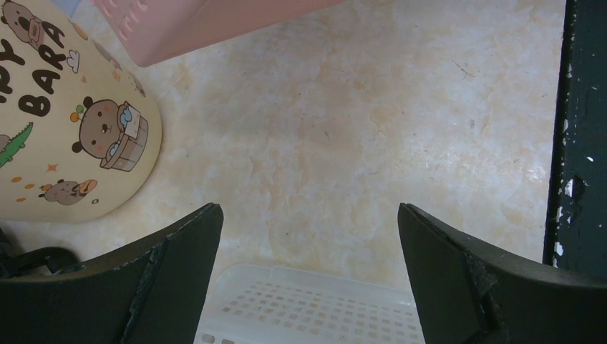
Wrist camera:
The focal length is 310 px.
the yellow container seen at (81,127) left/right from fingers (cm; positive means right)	-20.5
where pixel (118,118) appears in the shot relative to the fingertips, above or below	above
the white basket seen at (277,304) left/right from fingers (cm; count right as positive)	-2.7
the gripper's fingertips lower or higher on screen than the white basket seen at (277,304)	higher
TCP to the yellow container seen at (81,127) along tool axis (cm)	12.7
